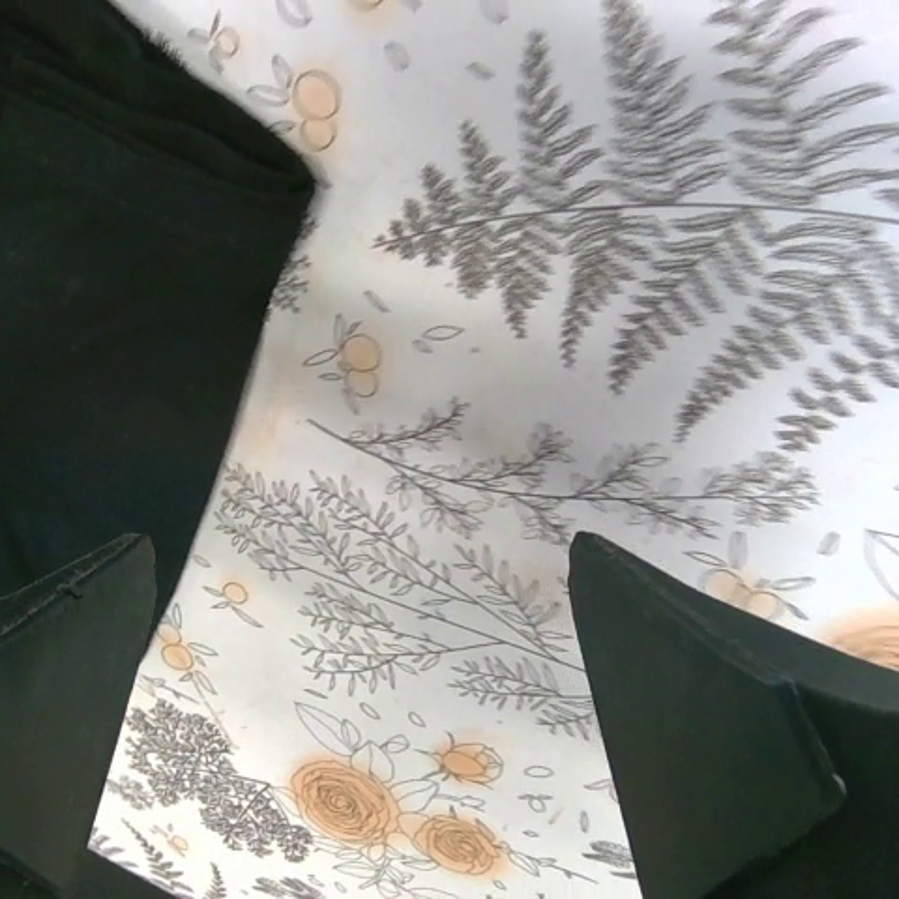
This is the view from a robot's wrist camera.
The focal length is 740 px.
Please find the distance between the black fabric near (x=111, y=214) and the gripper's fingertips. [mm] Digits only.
96
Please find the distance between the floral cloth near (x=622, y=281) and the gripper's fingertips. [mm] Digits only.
81
